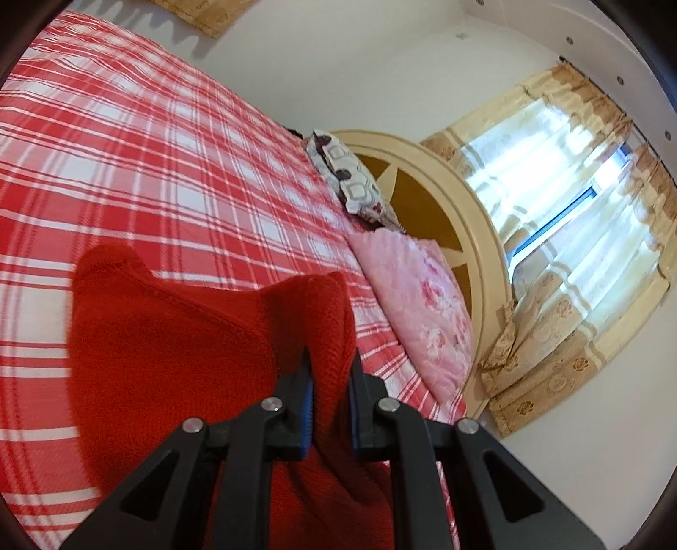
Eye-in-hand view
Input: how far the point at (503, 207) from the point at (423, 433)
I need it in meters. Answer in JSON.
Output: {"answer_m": 1.361}
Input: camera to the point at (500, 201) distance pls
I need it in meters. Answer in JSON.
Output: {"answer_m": 1.038}
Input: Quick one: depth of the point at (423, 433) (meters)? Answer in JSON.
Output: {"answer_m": 0.061}
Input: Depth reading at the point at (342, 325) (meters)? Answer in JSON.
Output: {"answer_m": 0.106}
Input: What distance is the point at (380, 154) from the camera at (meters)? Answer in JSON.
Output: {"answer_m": 1.341}
